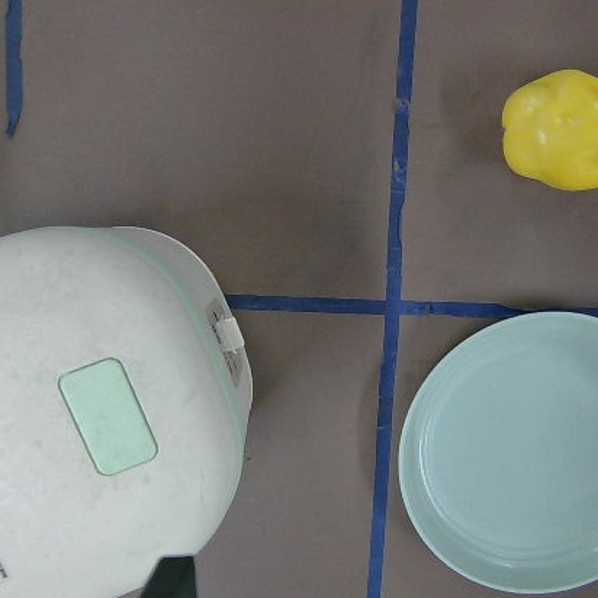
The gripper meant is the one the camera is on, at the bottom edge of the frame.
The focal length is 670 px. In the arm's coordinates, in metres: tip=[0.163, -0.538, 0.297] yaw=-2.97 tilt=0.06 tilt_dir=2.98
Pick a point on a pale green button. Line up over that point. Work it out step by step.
Pale green button: at (97, 391)
Spot straight below the gripper: (343, 358)
Error right in the image ≈ -0.105 m
Error up in the image ≈ 0.021 m, after correcting for the viewing angle (in raw pixels, the point is below the landing spot)
Image right, in the arm's axes = (cos(yaw), sin(yaw)) = (cos(-2.97), sin(-2.97)) = (-0.985, -0.171)
Image up, in the arm's axes = (-sin(yaw), cos(yaw)) = (0.171, -0.985)
Move = error right · image right + error up · image up = -0.105 · (-0.985, -0.171) + 0.021 · (0.171, -0.985) = (0.107, -0.003) m
Goal = tip + move = (0.163, -0.538) + (0.107, -0.003) = (0.270, -0.541) m
Length of the move = √(0.107² + (-0.003)²) = 0.107 m
Already lined up (within 0.02 m)? 0.107 ≥ 0.02, so no
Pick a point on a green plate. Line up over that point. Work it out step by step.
Green plate: at (545, 446)
Spot straight below the gripper: (343, 358)
Error right in the image ≈ 0.141 m
Error up in the image ≈ -0.067 m
Image right, in the arm's axes = (cos(yaw), sin(yaw)) = (cos(-2.97), sin(-2.97)) = (-0.985, -0.171)
Image up, in the arm's axes = (-sin(yaw), cos(yaw)) = (0.171, -0.985)
Move = error right · image right + error up · image up = 0.141 · (-0.985, -0.171) + (-0.067) · (0.171, -0.985) = (-0.150, 0.042) m
Goal = tip + move = (0.163, -0.538) + (-0.150, 0.042) = (0.013, -0.496) m
Length of the move = √((-0.150)² + 0.042²) = 0.156 m
Already lined up (within 0.02 m)? 0.156 ≥ 0.02, so no
